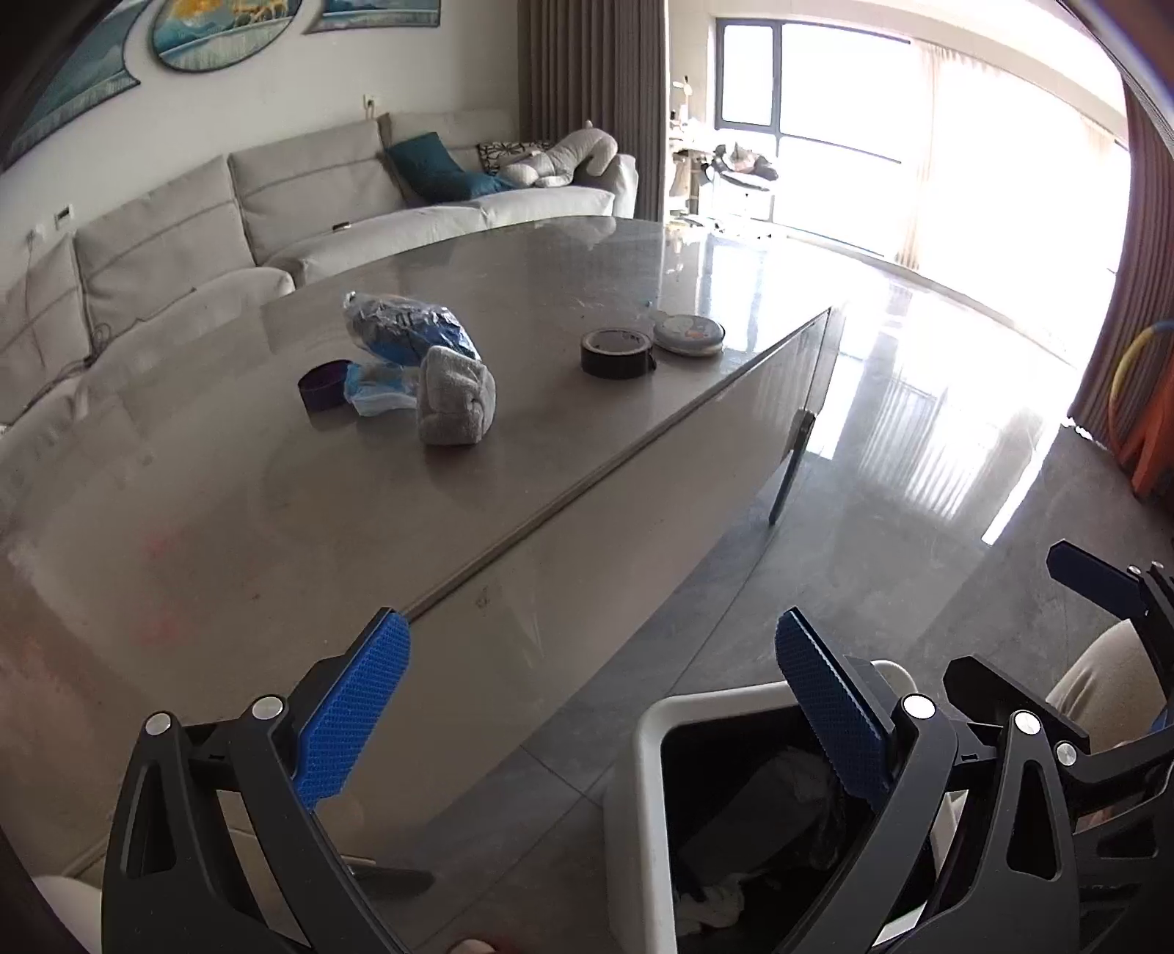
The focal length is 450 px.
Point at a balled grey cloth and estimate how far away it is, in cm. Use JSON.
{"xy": [458, 392], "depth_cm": 20.3}
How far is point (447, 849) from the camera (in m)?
0.375
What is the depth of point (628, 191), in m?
1.854
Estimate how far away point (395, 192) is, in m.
1.536
